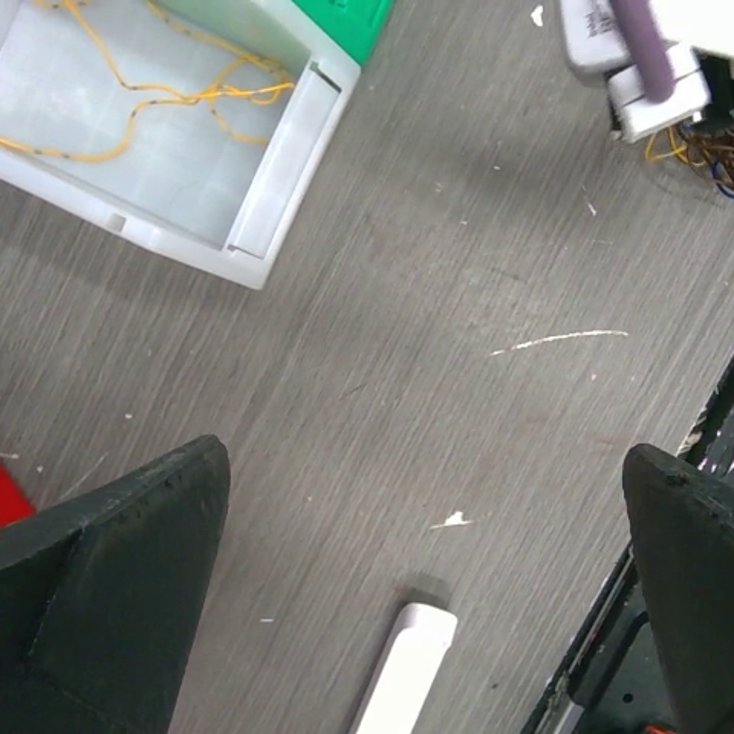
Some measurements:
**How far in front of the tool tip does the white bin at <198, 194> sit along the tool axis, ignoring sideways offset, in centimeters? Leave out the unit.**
21.1

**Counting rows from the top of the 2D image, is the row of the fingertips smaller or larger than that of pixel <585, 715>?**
Smaller.

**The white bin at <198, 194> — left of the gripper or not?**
Yes.

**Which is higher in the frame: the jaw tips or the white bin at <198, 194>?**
The white bin at <198, 194>.

